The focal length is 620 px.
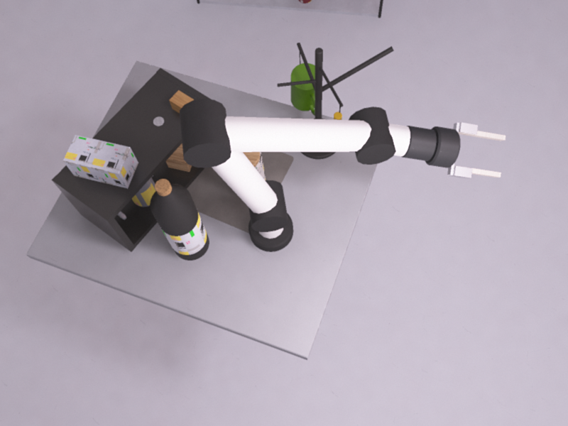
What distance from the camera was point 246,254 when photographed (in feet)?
4.858

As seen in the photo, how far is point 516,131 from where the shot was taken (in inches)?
104.30

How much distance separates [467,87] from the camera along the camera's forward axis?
108.33 inches

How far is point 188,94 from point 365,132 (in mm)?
461

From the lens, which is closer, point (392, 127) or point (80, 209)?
point (392, 127)

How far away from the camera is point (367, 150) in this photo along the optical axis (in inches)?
48.20

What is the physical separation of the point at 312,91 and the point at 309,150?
36.4 cm

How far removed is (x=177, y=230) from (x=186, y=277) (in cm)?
19.2

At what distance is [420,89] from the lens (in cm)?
275.8

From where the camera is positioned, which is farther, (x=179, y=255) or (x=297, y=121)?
(x=179, y=255)

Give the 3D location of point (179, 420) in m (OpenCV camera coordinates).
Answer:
(-0.374, 0.746, 2.228)

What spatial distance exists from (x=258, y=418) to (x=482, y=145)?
4.731 feet

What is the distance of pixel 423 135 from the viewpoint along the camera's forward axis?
1.253m

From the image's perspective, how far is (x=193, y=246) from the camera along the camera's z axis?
55.47 inches

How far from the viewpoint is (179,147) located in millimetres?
1534

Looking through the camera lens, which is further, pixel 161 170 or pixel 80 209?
pixel 161 170

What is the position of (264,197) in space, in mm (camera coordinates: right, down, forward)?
(-40, -31, 1272)

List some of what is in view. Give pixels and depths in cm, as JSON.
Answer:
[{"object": "box", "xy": [101, 161], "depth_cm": 130.0}, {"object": "bottle", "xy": [179, 220], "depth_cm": 127.2}, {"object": "mug", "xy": [304, 91], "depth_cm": 148.7}]
